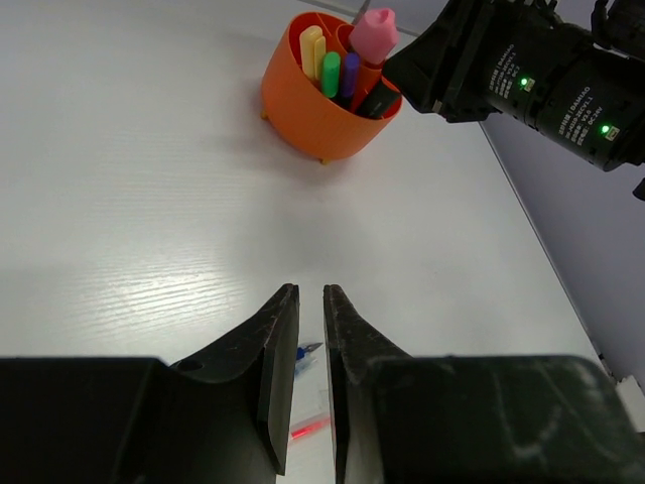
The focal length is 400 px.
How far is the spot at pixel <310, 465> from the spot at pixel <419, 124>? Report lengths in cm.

51.7

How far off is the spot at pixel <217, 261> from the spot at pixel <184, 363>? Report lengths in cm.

28.8

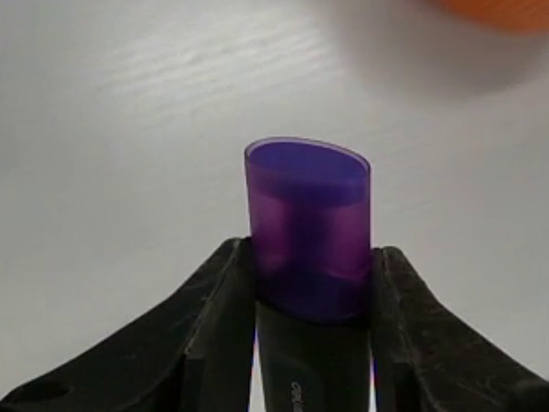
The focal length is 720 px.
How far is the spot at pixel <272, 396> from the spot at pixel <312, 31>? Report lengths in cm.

23.1

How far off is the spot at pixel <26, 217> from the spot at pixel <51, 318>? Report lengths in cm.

4.4

